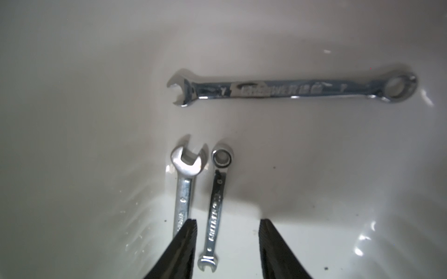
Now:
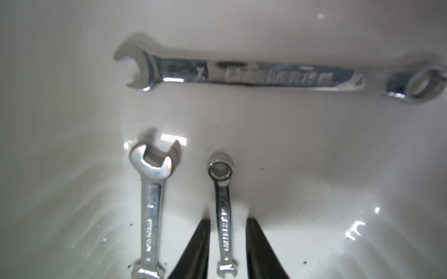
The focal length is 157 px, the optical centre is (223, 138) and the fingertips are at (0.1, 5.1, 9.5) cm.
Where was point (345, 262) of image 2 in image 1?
[366, 265]
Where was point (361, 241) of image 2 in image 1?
[379, 241]
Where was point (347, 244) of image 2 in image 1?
[366, 245]
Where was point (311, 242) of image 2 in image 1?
[331, 242]
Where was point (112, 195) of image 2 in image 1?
[153, 191]
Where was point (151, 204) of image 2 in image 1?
[184, 198]
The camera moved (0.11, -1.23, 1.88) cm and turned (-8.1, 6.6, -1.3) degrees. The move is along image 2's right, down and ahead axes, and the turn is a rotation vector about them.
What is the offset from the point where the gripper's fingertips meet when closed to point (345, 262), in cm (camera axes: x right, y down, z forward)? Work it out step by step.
In image 1: (366, 265)
Lens distortion: small
Without the rotation = (366, 265) rotated by (8.1, -6.6, 1.3) degrees = (323, 226)
Disparity in y = 226 - 262 = -36 px
Pixels from centre = 226 - 138 = 88 px
Depth = (focal length · move down - pixels from centre · move ahead) / disparity = (157 · (-1.23) - 88 · 1.88) / (-36) = (-193.11 - 165.44) / (-36) = -358.55 / (-36) = 10.0 cm
Right of the camera ≈ 7.8 cm
Down from the camera ≈ 7.3 cm
From the fingertips = (right, down, depth) - fingertips = (7.8, 7.3, 10.0) - (0.1, 5.1, 9.5) = (7.7, 2.2, 0.5) cm
Between the fingers? no
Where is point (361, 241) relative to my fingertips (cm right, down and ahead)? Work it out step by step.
In image 1: (379, 241)
Lens distortion: small
Without the rotation = (379, 241) rotated by (8.1, -6.6, 1.3) degrees = (336, 207)
Disparity in y = 207 - 241 = -34 px
Pixels from centre = 207 - 138 = 69 px
Depth = (focal length · move down - pixels from centre · move ahead) / disparity = (157 · (-1.23) - 69 · 1.88) / (-34) = (-193.11 - 129.72) / (-34) = -322.83 / (-34) = 9.5 cm
Right of the camera ≈ 8.4 cm
Down from the camera ≈ 5.8 cm
From the fingertips = (right, down, depth) - fingertips = (8.4, 5.8, 9.5) - (0.1, 5.1, 9.5) = (8.3, 0.7, 0.0) cm
Between the fingers? no
